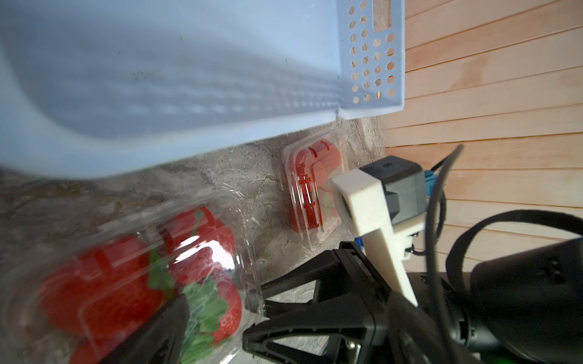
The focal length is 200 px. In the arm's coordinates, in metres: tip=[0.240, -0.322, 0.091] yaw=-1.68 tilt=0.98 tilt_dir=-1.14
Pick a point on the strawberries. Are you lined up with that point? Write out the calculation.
Strawberries: at (104, 284)
Spot straight below the gripper: (229, 275)
Error right in the image ≈ -0.055 m
Error up in the image ≈ 0.013 m (as if seen from straight overhead; perspective puts the point's pixel below the landing spot)
Image right, in the arm's axes = (cos(yaw), sin(yaw)) = (cos(-1.68), sin(-1.68)) = (-0.109, -0.994)
Image up, in the arm's axes = (-sin(yaw), cos(yaw)) = (0.994, -0.109)
Move = error right × image right + error up × image up = -0.055 × (-0.109, -0.994) + 0.013 × (0.994, -0.109) = (0.019, 0.053) m
Target = tip + move = (0.240, -0.322) + (0.019, 0.053) = (0.259, -0.269) m
Length of the move = √(0.019² + 0.053²) = 0.056 m
Lined up (within 0.02 m)? 0.056 ≥ 0.02, so no
